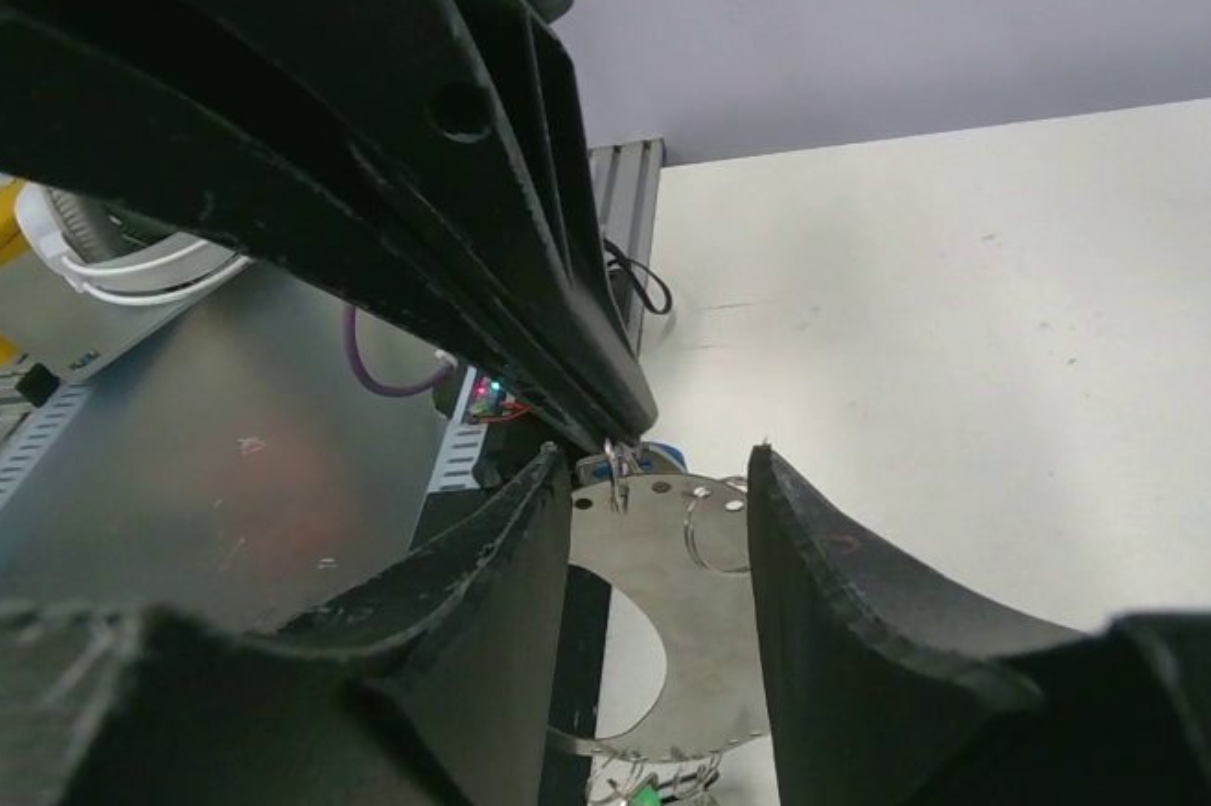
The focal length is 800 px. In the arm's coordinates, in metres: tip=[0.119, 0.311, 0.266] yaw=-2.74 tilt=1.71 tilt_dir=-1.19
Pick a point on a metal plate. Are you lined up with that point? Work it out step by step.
Metal plate: pixel (705, 718)
Where the gripper would land if lowered straight down: (688, 562)
Gap right in the image ≈ -0.005 m, after correcting for the viewing angle (in raw pixels, the point is right of the landing spot)
Gap up in the image ≈ -0.009 m
Image right, in the arm's axes = (cos(yaw), sin(yaw)) = (cos(-2.74), sin(-2.74)) = (-0.920, -0.391)
Image up, in the arm's axes = (-sin(yaw), cos(yaw)) = (0.391, -0.920)
Move = gap right * image right + gap up * image up = -0.005 * (-0.920, -0.391) + (-0.009) * (0.391, -0.920) = (0.001, 0.010) m
Goal = tip + move = (0.119, 0.311) + (0.001, 0.010) = (0.120, 0.321) m
Length of the move = sqrt(0.001^2 + 0.010^2) = 0.010 m
Lined up (within 0.02 m)? 0.010 < 0.02, so yes
